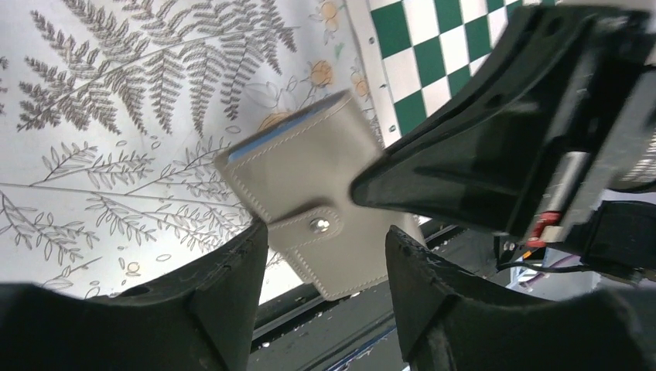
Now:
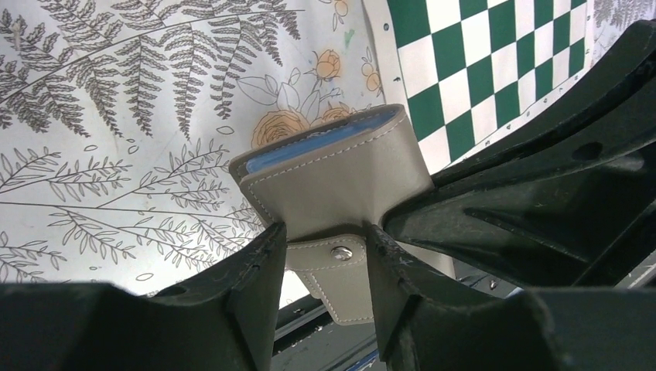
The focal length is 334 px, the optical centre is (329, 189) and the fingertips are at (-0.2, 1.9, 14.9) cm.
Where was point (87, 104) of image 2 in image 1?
[119, 106]
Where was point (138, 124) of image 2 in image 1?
[161, 124]
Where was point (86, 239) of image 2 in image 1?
[115, 222]
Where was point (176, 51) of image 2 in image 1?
[193, 62]
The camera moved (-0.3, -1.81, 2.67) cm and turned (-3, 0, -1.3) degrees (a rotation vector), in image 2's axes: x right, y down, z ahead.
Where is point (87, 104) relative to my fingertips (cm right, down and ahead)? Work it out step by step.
Same point in image 1: (119, 106)
Lens distortion: small
Corrected for the turn = (119, 106) rotated by (3, 0, 1.3) degrees = (118, 82)
Shift in x = 118 - 87 = 31 px
Pixels from centre = 118 - 329 = -211 px
Depth = (focal length * move right - pixels from centre * move ahead) / shift = (334 * (-0.3) - (-211) * 2.67) / 31 = (-100.2 - (-563.37)) / 31 = 463.17 / 31 = 14.9 cm
Right of the camera ~ -11.0 cm
Down from the camera ~ -3.8 cm
From the fingertips = (right, down, depth) - fingertips = (-11.0, -3.8, 14.9) - (-0.2, 1.9, 14.9) = (-10.8, -5.7, 0.0) cm
Between the fingers? no
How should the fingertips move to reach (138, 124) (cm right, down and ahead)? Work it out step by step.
Same point in image 1: (161, 124)
Lens distortion: small
Corrected for the turn = (161, 124) rotated by (3, 0, 1.3) degrees = (161, 102)
Shift in x = 161 - 138 = 23 px
Pixels from centre = 161 - 329 = -168 px
Depth = (focal length * move right - pixels from centre * move ahead) / shift = (334 * (-0.3) - (-168) * 2.67) / 23 = (-100.2 - (-448.56)) / 23 = 348.36 / 23 = 15.1 cm
Right of the camera = (x - centre x) * depth / focal length = (138 - 329) * 15.1 / 334 = -8.6 cm
Down from the camera = (y - centre y) * depth / focal length = (124 - 189) * 15.1 / 334 = -2.9 cm
From the fingertips = (right, down, depth) - fingertips = (-8.6, -2.9, 15.1) - (-0.2, 1.9, 14.9) = (-8.4, -4.8, 0.2) cm
Between the fingers? no
